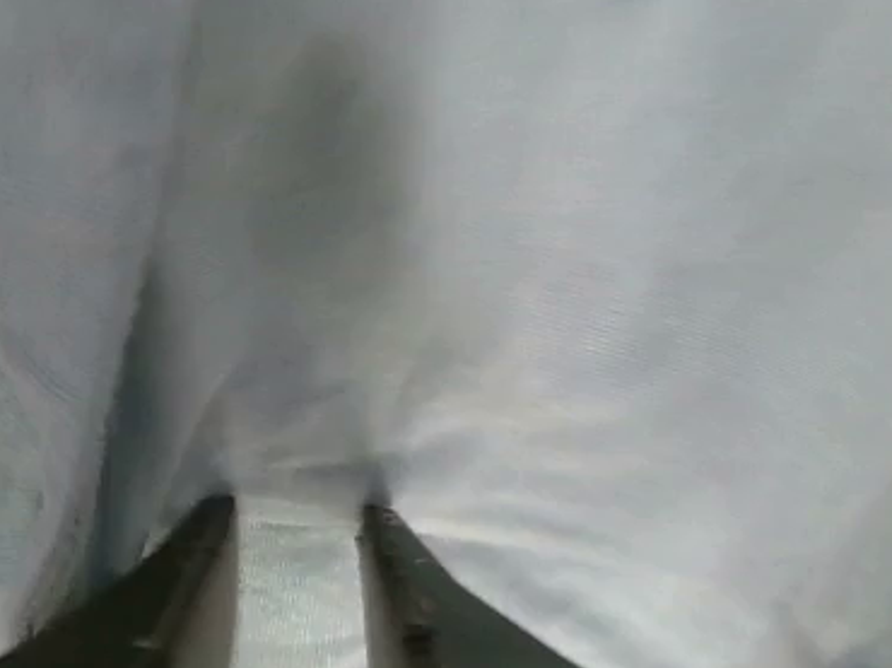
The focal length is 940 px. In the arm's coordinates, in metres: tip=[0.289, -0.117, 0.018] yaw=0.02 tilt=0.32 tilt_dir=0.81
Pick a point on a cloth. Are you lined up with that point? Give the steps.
Cloth: pixel (529, 182)
Where the gripper would land: (290, 500)
Offset right in the picture ~ 0.033 m
Offset up in the picture ~ 0.053 m
Picture right, in the arm's axes = (cos(yaw), sin(yaw)) = (cos(0.02), sin(0.02)) = (1.000, 0.020)
Picture up, in the arm's axes = (-sin(yaw), cos(yaw)) = (-0.020, 1.000)
Move = offset right * picture right + offset up * picture up = 0.033 * (1.000, 0.020) + 0.053 * (-0.020, 1.000) = (0.032, 0.054) m
Goal = tip + move = (0.289, -0.117) + (0.032, 0.054) = (0.321, -0.063) m
Distance to move = sqrt(0.032**2 + 0.054**2) = 0.063 m
Lined up (within 0.02 m)? 0.063 >= 0.02, so no
